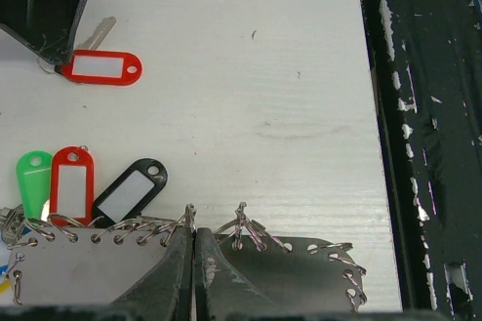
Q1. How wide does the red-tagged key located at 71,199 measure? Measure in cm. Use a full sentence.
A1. The real width of the red-tagged key located at 71,199 is roughly 2.2 cm.

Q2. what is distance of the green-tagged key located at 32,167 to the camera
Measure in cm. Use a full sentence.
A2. Along the camera's viewing axis, the green-tagged key located at 32,167 is 20.8 cm out.

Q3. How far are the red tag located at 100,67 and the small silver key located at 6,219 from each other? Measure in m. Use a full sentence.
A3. The 3D distance between the red tag located at 100,67 and the small silver key located at 6,219 comes to 0.104 m.

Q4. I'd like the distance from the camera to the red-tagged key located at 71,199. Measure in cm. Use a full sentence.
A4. In this image, the depth of the red-tagged key located at 71,199 is roughly 19.9 cm.

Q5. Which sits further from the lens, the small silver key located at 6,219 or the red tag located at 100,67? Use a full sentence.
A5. Out of the red tag located at 100,67 and the small silver key located at 6,219, the one further from the camera is the red tag.

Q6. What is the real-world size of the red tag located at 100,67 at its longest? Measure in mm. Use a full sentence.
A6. Along its longest axis, the red tag located at 100,67 measures 48 mm.

